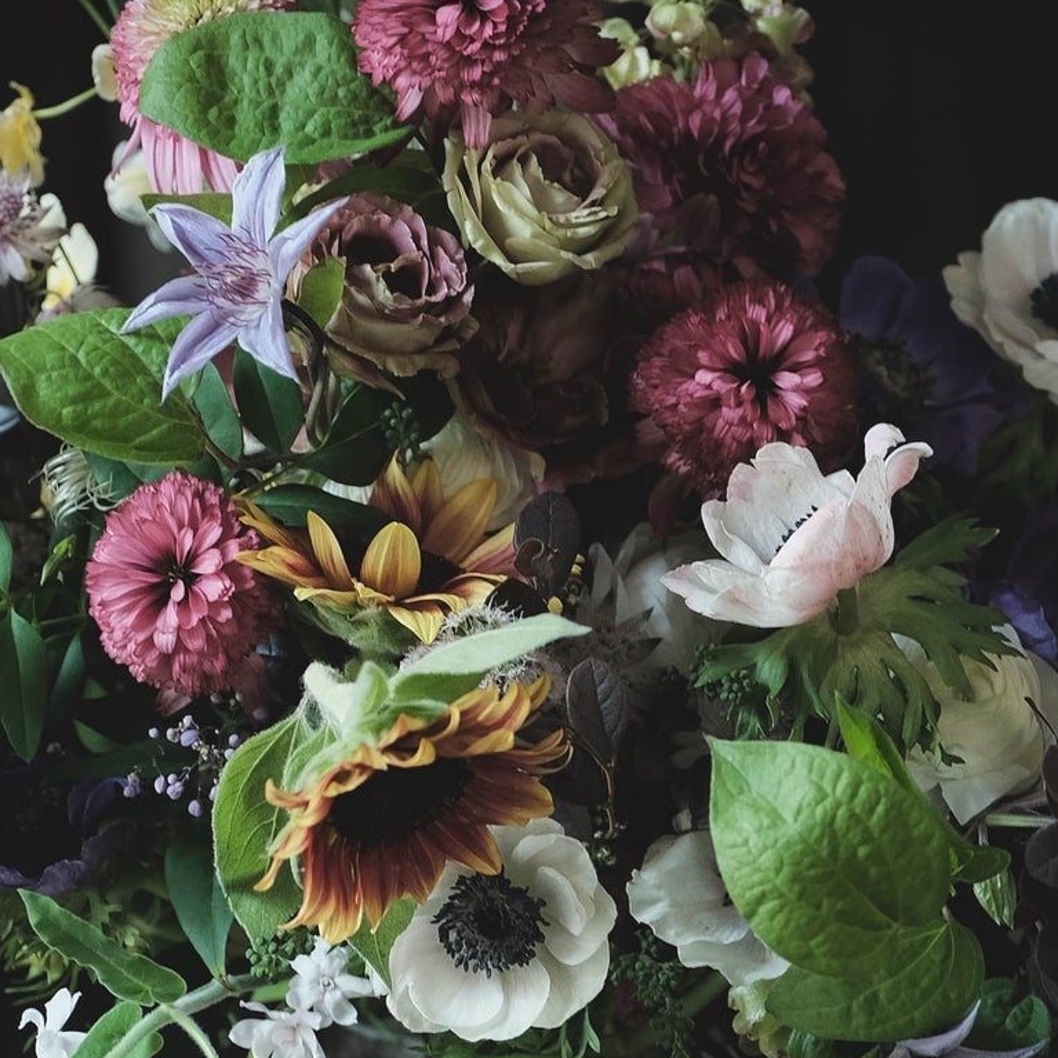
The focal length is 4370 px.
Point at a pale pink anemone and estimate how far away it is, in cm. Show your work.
Pixel: (797, 531)
Opposite edges: (690, 607), (926, 446)
Apparent span = √((926 - 690)² + (607 - 446)²) = 286 px
Physical span ≈ 6.7 cm
Depth = focal length × physical span / apparent span = 4370 × 6.7 / 286 = 102.4 cm
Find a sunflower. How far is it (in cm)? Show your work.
Pixel: (415, 807)
Opposite edges: (262, 891), (549, 687)
Apparent span = √((549 - 262)² + (891 - 687)²) = 352 px
Physical span ≈ 8.1 cm
Depth = focal length × physical span / apparent span = 4370 × 8.1 / 352 = 100.6 cm
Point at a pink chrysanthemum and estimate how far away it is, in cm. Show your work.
Pixel: (480, 21)
Opposite edges: (357, 8), (613, 44)
Apparent span = √((613 - 357)² + (44 - 8)²) = 259 px
Physical span ≈ 6.2 cm
Depth = focal length × physical span / apparent span = 4370 × 6.2 / 259 = 104.6 cm
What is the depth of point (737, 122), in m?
1.121
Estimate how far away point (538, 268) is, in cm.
106.0
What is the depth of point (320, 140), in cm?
106.6
